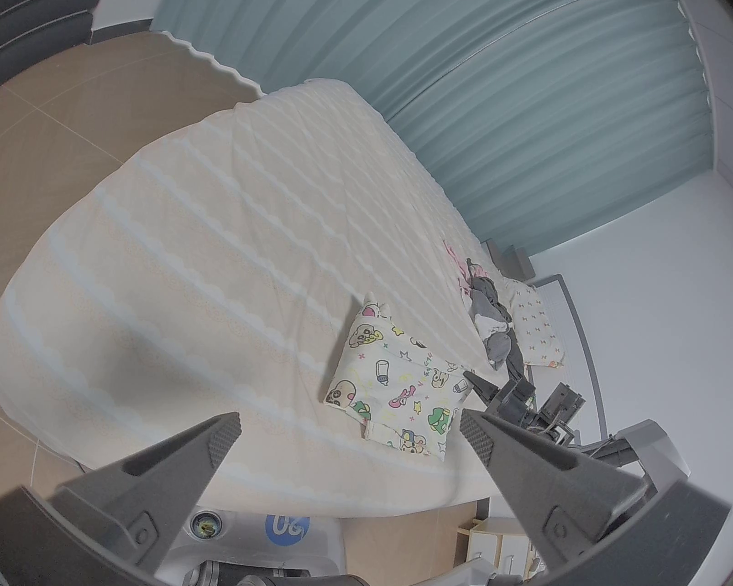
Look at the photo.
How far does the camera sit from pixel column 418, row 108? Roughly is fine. It's roughly 1152 mm from the lens.
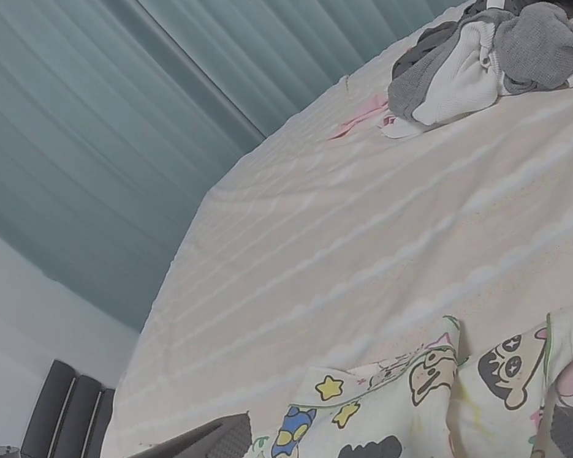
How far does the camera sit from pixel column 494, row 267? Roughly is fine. It's roughly 197 mm from the lens.
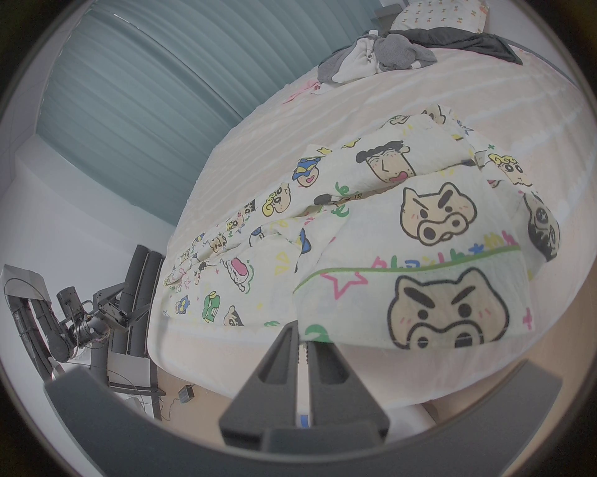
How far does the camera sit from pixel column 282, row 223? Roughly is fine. It's roughly 152 mm from the lens.
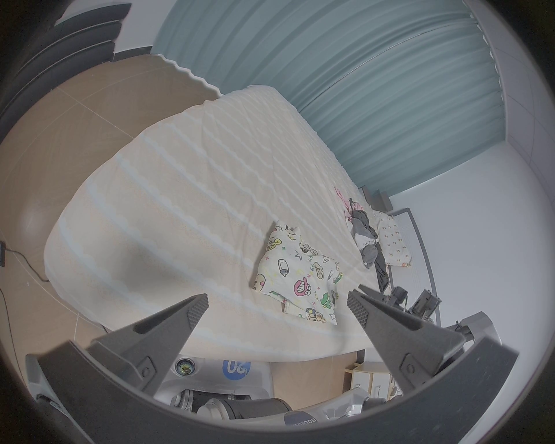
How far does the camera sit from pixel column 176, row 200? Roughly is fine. It's roughly 241 mm from the lens.
